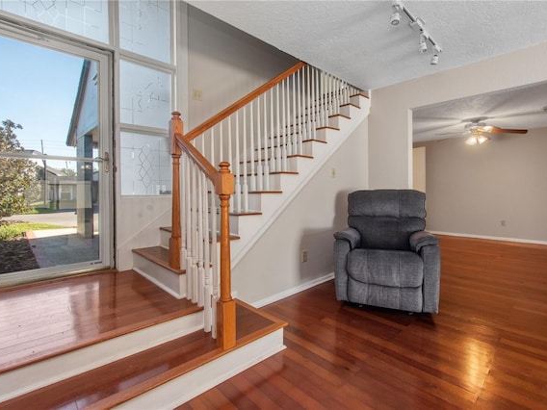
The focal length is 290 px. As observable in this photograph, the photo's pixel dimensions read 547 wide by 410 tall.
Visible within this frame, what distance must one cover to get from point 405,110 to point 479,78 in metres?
0.74

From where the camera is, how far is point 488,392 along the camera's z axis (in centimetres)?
146

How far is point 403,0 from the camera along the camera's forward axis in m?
1.90

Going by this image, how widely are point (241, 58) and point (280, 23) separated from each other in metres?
1.66

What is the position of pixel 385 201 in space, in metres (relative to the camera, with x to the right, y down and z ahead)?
(1.16, -0.03, 2.95)

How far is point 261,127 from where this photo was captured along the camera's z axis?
3.80 meters

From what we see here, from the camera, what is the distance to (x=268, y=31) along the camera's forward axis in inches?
88.9

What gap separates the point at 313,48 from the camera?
2550 mm

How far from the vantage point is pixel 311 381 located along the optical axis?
1.58 meters

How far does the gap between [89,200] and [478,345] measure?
329cm

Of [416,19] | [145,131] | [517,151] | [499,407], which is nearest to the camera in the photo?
[499,407]

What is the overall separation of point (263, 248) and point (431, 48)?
7.67 feet

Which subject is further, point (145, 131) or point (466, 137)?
point (466, 137)

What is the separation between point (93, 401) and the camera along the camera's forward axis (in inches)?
48.8

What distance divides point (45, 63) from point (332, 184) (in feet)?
9.43

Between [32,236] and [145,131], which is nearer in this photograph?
[32,236]

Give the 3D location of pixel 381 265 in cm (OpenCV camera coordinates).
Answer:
(90, 50, 237)

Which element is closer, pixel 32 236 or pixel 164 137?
pixel 32 236

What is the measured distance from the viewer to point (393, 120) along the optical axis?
3.47m

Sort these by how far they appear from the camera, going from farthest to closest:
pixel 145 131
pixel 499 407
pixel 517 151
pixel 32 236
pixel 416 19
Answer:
pixel 517 151
pixel 145 131
pixel 32 236
pixel 416 19
pixel 499 407

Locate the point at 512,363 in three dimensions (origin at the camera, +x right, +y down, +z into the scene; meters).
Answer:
(1.43, 0.95, 1.69)

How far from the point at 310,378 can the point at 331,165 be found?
2.23m

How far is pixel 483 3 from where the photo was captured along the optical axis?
6.24 feet
